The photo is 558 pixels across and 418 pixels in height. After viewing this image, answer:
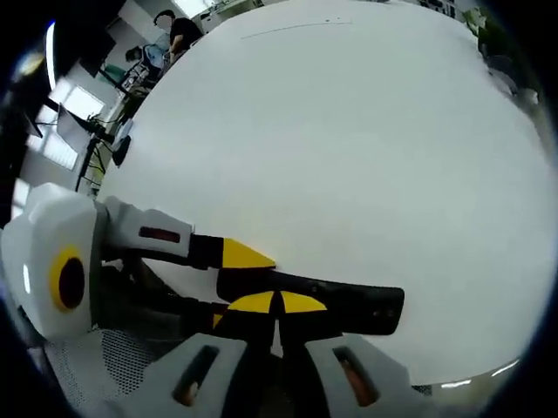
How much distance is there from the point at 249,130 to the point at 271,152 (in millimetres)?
49

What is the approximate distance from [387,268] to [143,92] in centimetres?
250.3

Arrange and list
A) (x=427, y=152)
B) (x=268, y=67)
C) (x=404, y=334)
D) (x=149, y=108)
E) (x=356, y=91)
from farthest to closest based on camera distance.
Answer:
(x=149, y=108)
(x=268, y=67)
(x=356, y=91)
(x=427, y=152)
(x=404, y=334)

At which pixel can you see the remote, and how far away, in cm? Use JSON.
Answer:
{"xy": [348, 306], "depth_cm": 10.6}

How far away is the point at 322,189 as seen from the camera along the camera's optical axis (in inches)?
5.91

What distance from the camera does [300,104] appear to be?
7.30 inches

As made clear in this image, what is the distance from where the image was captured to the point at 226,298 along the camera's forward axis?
0.138 meters

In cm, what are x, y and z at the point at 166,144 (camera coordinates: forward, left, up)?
(26.8, 19.5, 11.4)

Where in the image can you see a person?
(182,34)

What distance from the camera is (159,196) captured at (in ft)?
0.755

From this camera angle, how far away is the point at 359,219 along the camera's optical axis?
133mm

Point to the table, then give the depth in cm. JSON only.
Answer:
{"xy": [348, 131], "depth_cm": 15.6}

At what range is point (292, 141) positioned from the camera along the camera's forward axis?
17.4cm

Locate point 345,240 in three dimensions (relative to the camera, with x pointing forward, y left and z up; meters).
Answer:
(0.132, -0.052, -0.024)

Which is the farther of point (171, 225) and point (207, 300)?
point (207, 300)

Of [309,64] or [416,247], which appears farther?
[309,64]

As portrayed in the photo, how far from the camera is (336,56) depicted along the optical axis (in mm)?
192

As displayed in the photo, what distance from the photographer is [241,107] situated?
0.720 ft

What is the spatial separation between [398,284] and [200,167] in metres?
0.240

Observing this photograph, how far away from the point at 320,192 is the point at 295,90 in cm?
14.3
